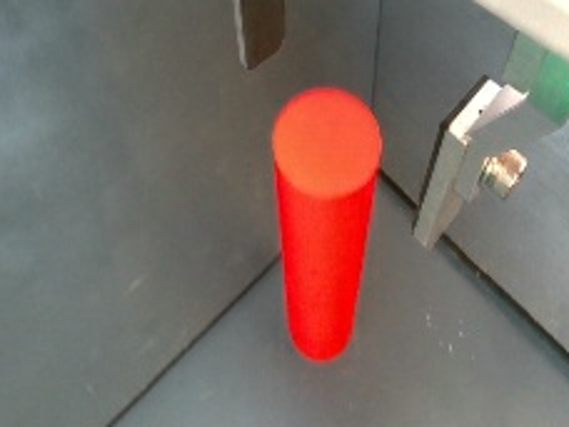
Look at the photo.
Tell me the width of the tall bright red cylinder in the real world. Answer in a sentence.

Measured across, the tall bright red cylinder comes to 4.3cm.

